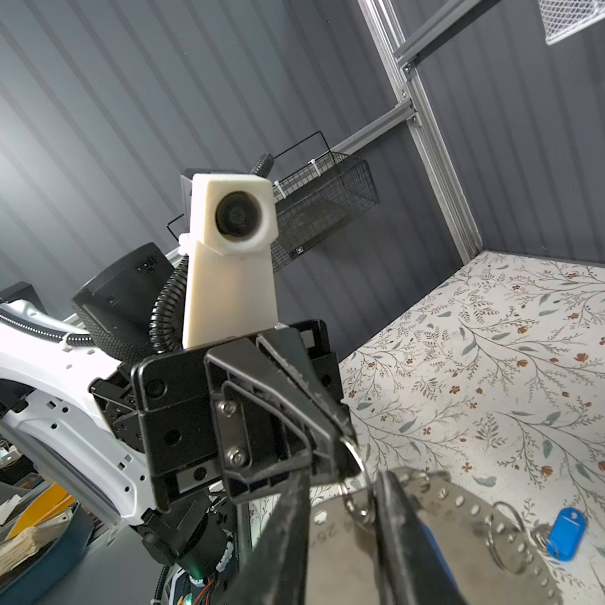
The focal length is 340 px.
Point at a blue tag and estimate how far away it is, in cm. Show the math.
Position in the image: (567, 532)
Opposite edges: (555, 558), (577, 510)
Apparent span = √((577 - 555)² + (558 - 510)²) = 53 px
Real span ≈ 4.7 cm
Depth = focal length · real span / apparent span = 340 · 4.7 / 53 = 30.2 cm
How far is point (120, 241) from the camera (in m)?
0.657
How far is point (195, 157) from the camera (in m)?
0.676
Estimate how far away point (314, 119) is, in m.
0.738
